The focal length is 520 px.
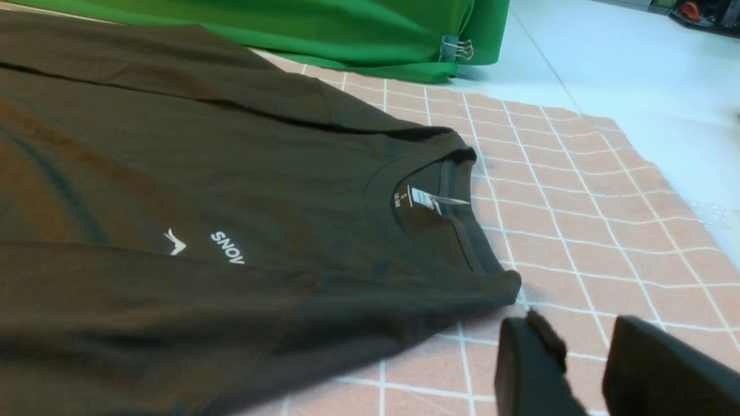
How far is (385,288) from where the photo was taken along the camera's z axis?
32.1 centimetres

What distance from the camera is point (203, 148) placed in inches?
16.81

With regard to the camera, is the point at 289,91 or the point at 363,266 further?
the point at 289,91

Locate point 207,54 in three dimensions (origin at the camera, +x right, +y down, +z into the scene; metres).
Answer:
(-0.184, -0.174, 0.561)

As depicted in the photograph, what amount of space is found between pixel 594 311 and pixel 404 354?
0.458 ft

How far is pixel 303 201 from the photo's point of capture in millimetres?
389

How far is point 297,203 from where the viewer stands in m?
0.387

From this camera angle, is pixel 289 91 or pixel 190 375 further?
pixel 289 91

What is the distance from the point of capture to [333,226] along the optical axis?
37.1 cm

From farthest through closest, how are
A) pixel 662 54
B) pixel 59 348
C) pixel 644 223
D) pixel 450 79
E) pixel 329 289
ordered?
pixel 662 54, pixel 450 79, pixel 644 223, pixel 329 289, pixel 59 348

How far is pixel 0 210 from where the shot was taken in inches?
12.85

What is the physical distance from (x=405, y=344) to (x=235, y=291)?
0.332ft

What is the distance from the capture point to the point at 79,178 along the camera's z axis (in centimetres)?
36.7

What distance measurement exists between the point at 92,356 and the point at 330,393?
11.6cm

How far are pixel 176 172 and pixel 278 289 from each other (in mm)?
149

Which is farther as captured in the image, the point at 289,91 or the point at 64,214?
the point at 289,91

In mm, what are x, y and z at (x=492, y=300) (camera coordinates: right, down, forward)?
(68, 50, 318)

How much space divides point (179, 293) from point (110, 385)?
61 millimetres

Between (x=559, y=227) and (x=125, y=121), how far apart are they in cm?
36.8

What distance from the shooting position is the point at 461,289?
0.333 metres

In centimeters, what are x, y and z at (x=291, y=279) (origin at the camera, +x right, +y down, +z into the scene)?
(-5.4, 3.7, 31.5)

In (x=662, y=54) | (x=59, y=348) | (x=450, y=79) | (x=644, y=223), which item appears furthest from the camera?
(x=662, y=54)

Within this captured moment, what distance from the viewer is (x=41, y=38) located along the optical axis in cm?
53.3
